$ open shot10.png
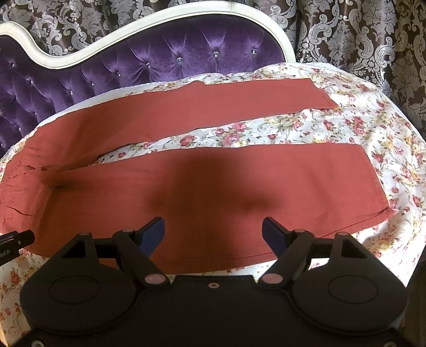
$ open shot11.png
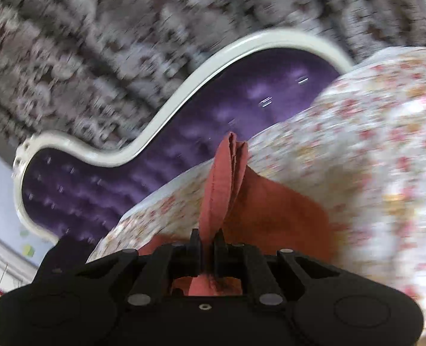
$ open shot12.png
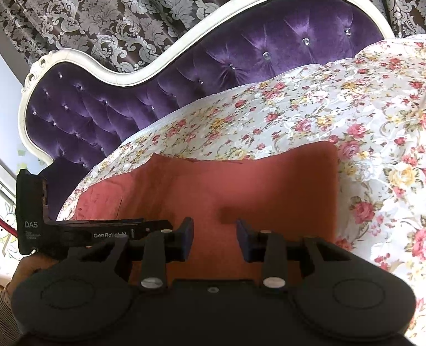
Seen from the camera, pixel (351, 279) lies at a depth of 50 millimeters.
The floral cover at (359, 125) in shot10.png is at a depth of 317 millimeters.
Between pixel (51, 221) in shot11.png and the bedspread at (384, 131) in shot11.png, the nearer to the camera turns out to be the bedspread at (384, 131) in shot11.png.
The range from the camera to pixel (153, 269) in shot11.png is 73 millimeters.
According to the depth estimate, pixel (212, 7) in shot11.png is 416 millimeters from the camera.
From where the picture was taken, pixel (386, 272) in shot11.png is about 172 millimeters away.
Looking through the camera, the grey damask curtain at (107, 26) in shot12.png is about 516 millimeters away.
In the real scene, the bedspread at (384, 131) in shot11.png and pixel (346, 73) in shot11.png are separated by 222 millimeters, point to point.
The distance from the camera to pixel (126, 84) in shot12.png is 635 millimeters.
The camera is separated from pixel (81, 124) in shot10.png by 405 millimeters.
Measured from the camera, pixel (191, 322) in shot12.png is 42 millimeters away.
